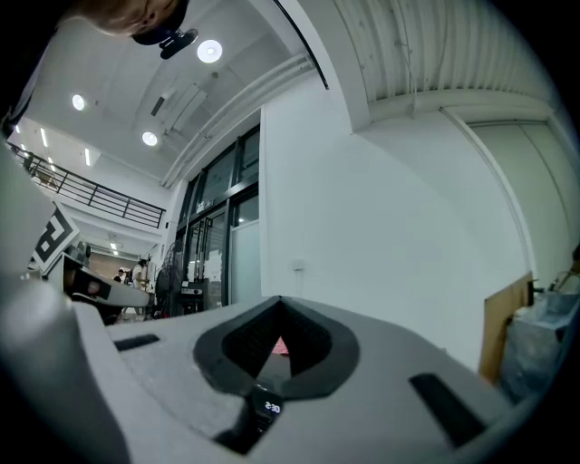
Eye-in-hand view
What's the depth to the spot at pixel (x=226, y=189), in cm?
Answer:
Roughly 270.9cm.
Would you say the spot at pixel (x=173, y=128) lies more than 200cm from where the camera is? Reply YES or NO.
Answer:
YES.
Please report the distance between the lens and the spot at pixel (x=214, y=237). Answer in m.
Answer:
That's 2.433m.
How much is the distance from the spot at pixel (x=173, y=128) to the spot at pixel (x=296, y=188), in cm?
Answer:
Around 433.7cm.
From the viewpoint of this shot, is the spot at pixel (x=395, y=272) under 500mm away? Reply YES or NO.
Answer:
NO.
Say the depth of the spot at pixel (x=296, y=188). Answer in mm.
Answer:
About 1291mm from the camera.
